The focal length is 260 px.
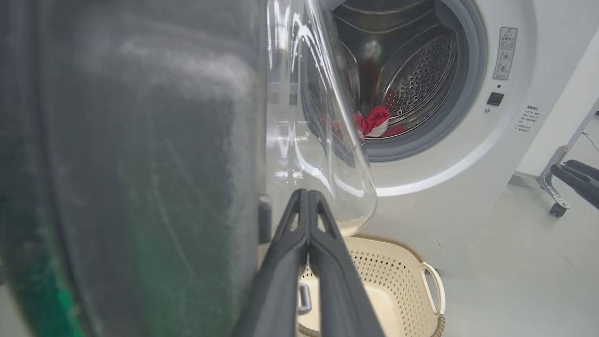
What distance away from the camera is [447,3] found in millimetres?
343

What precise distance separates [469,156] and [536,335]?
450mm

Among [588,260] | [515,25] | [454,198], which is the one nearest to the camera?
[515,25]

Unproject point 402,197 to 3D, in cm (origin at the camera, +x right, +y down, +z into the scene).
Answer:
(21.1, 6.0, 52.4)

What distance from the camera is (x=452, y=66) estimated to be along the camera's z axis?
437mm

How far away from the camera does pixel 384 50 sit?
2.137ft

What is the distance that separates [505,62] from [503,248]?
0.629 metres

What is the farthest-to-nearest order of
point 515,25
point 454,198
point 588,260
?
point 588,260 → point 454,198 → point 515,25

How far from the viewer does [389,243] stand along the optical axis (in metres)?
0.543

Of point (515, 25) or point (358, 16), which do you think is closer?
point (515, 25)

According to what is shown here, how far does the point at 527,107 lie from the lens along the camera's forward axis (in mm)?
385

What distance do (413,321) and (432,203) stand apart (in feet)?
0.742

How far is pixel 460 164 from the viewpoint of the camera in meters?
0.473

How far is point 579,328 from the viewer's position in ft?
1.839

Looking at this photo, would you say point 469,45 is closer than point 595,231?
Yes

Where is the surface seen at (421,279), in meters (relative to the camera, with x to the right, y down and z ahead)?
(0.233, 0.213, 0.494)

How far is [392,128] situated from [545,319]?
22.92 inches

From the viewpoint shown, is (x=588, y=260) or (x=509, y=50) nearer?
(x=509, y=50)

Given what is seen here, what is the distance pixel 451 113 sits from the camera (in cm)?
43.0

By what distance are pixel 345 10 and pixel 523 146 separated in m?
0.506

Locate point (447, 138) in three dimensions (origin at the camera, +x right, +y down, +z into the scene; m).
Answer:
(0.271, -0.053, 0.459)

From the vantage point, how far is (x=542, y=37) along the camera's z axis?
1.085ft

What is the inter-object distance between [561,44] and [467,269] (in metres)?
0.569
